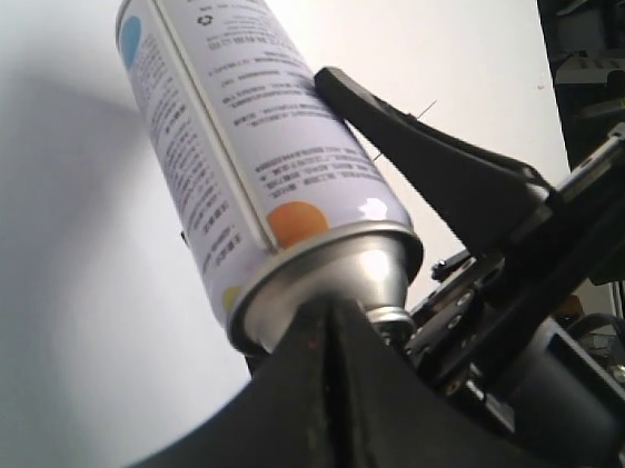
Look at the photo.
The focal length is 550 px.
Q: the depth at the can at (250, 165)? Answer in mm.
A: Approximately 135 millimeters.
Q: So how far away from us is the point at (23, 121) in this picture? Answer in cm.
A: The depth is 20.3 centimeters.
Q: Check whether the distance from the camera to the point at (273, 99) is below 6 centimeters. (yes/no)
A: no
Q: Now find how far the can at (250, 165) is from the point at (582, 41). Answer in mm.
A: My estimate is 3636 millimeters.
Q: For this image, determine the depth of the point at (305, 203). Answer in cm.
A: The camera is 12.8 centimeters from the point at (305, 203).
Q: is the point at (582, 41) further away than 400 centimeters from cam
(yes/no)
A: no
